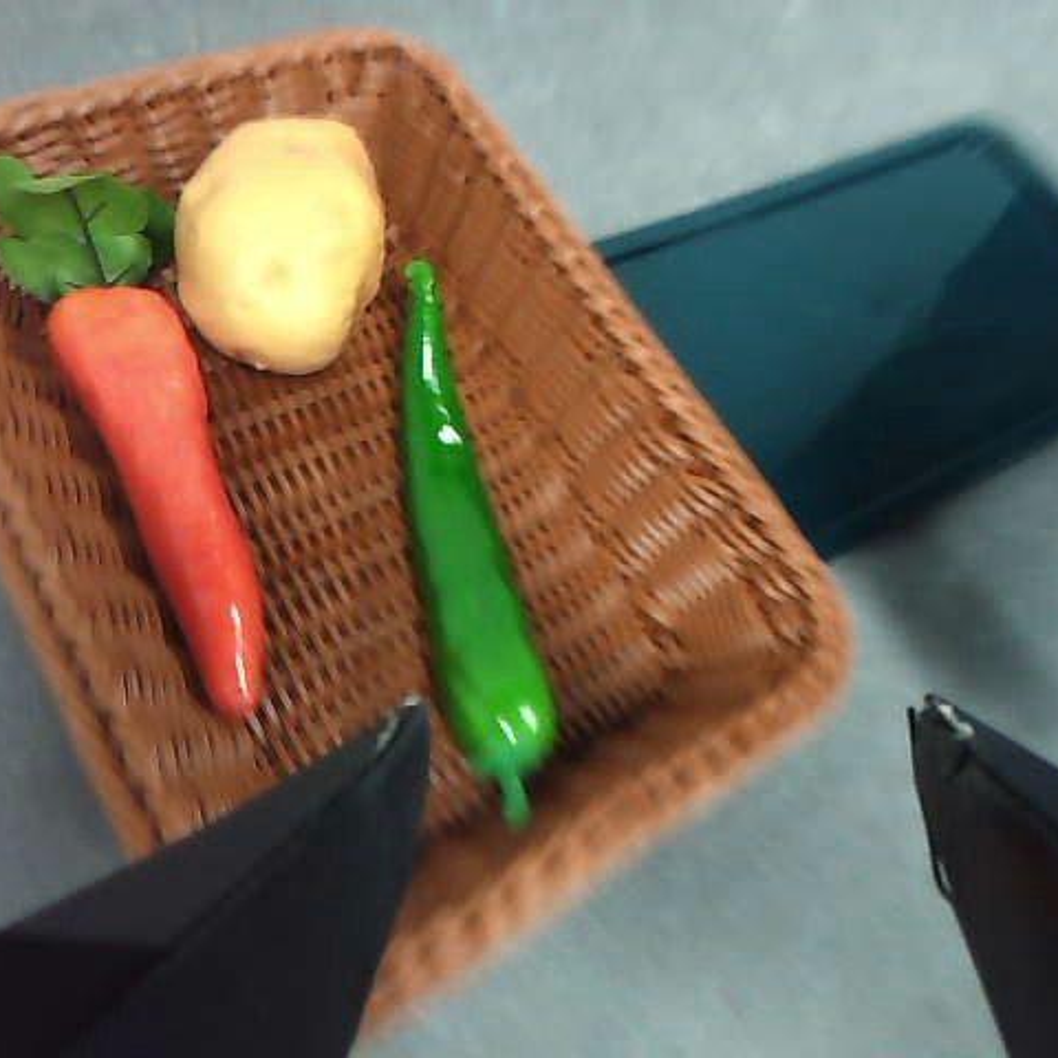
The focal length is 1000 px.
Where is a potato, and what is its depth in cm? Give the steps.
Pixel: (281, 241)
Edges: (281, 117), (281, 371)
Size in the image = 371 − 117 = 254 px
True size ≈ 8.4 cm
Distance = focal length × true size ÷ size in the image = 1000 × 8.4 ÷ 254 = 33.1 cm
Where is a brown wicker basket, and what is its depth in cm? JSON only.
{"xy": [682, 554], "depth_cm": 33.0}
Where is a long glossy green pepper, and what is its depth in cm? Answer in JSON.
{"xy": [466, 558], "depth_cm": 30.6}
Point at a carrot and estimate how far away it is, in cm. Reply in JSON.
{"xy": [164, 488], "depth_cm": 29.4}
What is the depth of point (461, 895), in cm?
24.7
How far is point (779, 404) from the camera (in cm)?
40.4
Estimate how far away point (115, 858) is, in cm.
28.7
